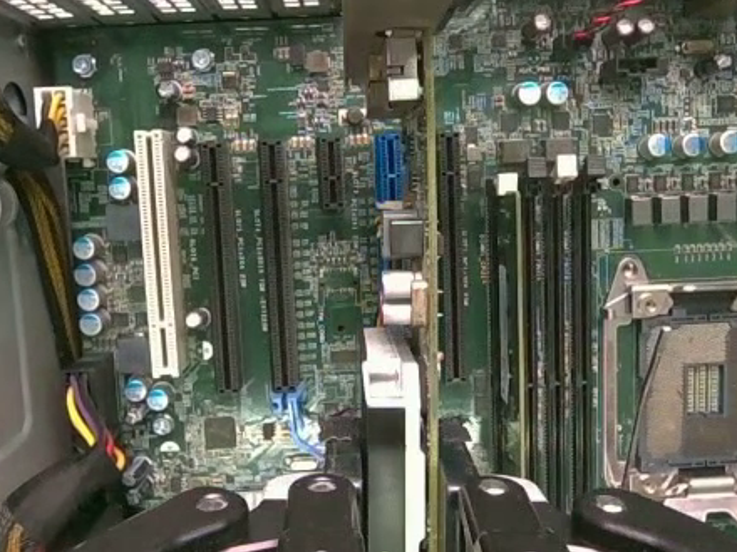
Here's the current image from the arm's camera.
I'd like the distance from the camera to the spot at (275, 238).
I'd estimate 23.2 cm.
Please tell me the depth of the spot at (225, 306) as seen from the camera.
Somewhere near 23.6 cm.
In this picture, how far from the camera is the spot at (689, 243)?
24.4 cm.
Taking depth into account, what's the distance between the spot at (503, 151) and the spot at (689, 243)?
The distance is about 7.8 cm.
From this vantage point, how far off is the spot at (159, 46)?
About 22.6 cm from the camera.
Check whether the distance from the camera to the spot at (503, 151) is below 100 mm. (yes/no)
No.
